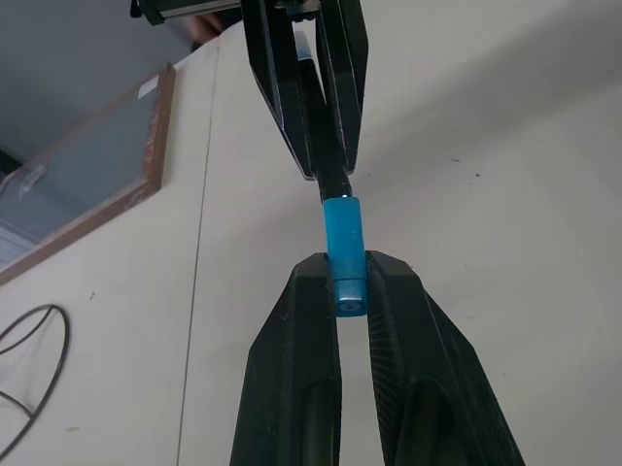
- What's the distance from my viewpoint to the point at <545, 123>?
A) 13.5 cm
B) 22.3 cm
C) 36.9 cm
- B)
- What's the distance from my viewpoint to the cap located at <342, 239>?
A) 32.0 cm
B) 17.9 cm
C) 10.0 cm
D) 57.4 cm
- C)
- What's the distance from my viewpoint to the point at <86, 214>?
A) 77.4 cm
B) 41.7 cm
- B)
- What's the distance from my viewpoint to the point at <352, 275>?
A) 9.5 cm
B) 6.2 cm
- A)
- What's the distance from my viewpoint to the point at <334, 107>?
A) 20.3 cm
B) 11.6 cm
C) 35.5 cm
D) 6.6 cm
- B)
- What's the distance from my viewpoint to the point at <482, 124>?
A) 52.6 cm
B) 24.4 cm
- B)
